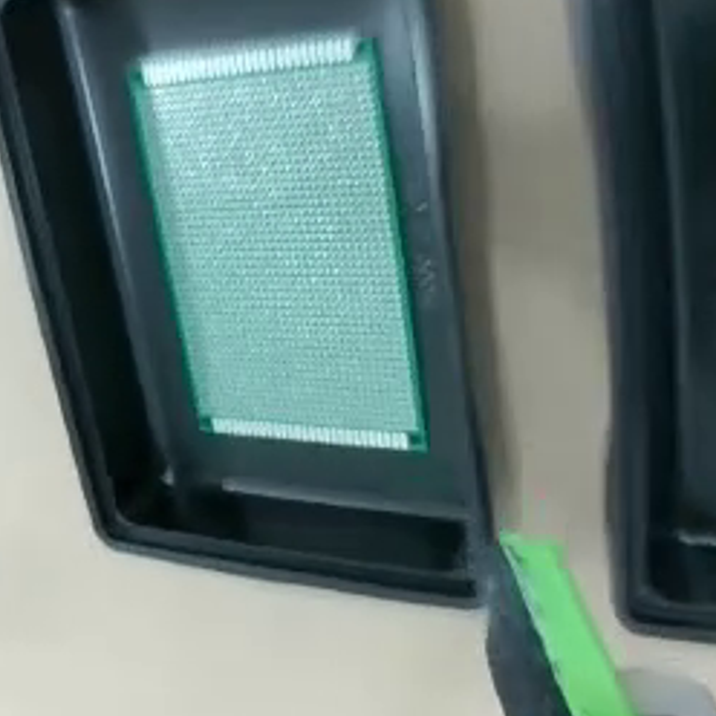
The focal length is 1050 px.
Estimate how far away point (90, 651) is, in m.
0.42
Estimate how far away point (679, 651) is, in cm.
28.1
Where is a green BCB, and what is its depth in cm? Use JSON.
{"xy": [281, 249], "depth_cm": 30.0}
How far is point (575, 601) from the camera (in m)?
0.12
